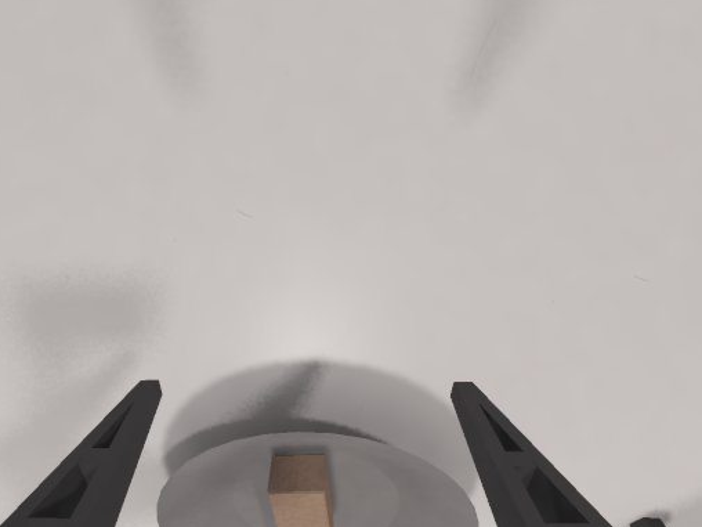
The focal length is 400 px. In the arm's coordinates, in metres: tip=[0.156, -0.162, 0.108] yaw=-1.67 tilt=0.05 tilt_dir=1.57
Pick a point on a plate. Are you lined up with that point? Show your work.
Plate: pixel (373, 518)
Going straight down, the gripper lands at: (312, 272)
Error right in the picture ≈ 0.039 m
Error up in the picture ≈ -0.167 m
Picture right, in the arm's axes = (cos(yaw), sin(yaw)) = (cos(-1.67), sin(-1.67)) = (-0.099, -0.995)
Picture up, in the arm's axes = (-sin(yaw), cos(yaw)) = (0.995, -0.099)
Move = error right × picture right + error up × picture up = 0.039 × (-0.099, -0.995) + (-0.167) × (0.995, -0.099) = (-0.170, -0.022) m
New position = tip + move = (0.156, -0.162) + (-0.170, -0.022) = (-0.014, -0.184) m
Distance to move = √((-0.170)² + (-0.022)²) = 0.171 m
Lined up (within 0.02 m)? 0.171 ≥ 0.02, so no
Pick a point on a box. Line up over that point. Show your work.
Box: pixel (301, 505)
Going straight down, the gripper lands at: (312, 272)
Error right in the picture ≈ -0.003 m
Error up in the picture ≈ -0.121 m
Picture right, in the arm's axes = (cos(yaw), sin(yaw)) = (cos(-1.67), sin(-1.67)) = (-0.099, -0.995)
Picture up, in the arm's axes = (-sin(yaw), cos(yaw)) = (0.995, -0.099)
Move = error right × picture right + error up × picture up = -0.003 × (-0.099, -0.995) + (-0.121) × (0.995, -0.099) = (-0.120, 0.015) m
New position = tip + move = (0.156, -0.162) + (-0.120, 0.015) = (0.036, -0.147) m
Distance to move = √((-0.120)² + 0.015²) = 0.121 m
Lined up before the move (within 0.02 m)? 0.121 ≥ 0.02, so no
